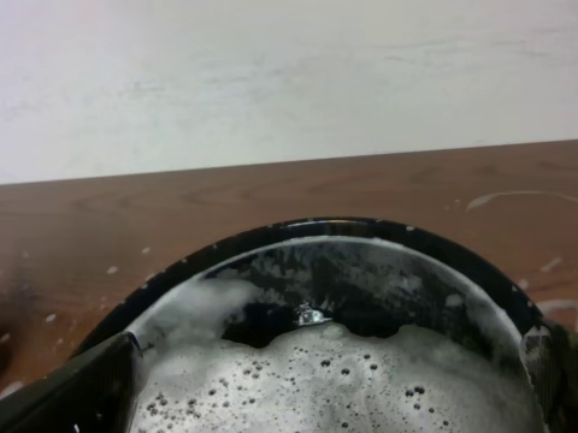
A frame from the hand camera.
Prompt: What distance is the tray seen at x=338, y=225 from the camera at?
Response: approximately 41.7 centimetres

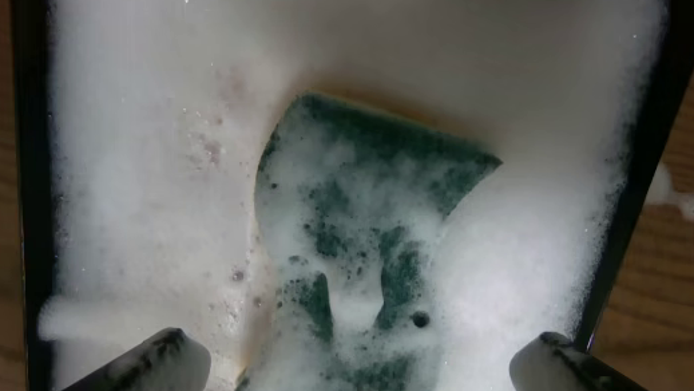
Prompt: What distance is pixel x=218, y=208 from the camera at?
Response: approximately 17.7 centimetres

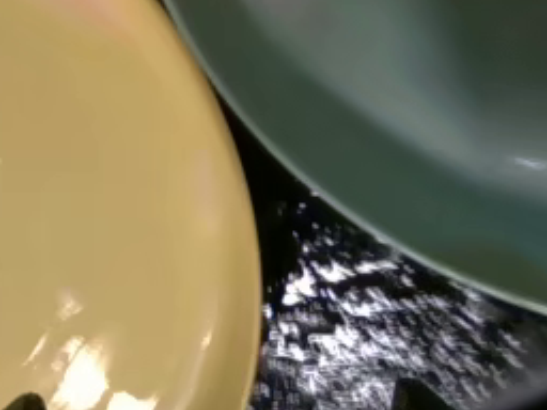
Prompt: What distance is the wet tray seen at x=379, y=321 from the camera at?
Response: approximately 16.1 centimetres

